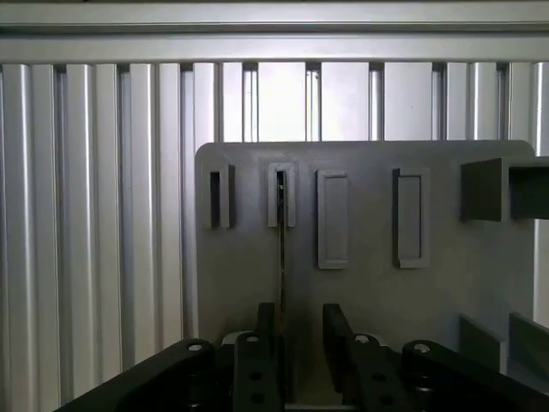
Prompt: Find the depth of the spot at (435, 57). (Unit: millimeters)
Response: About 211 mm.

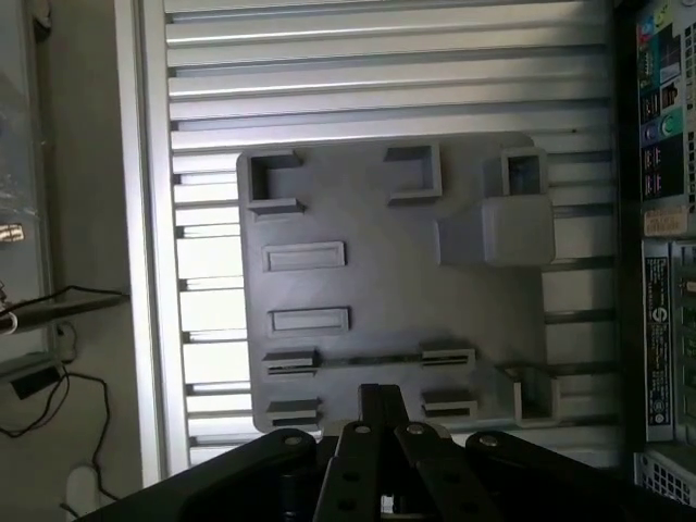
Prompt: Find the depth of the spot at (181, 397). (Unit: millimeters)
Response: About 322 mm.

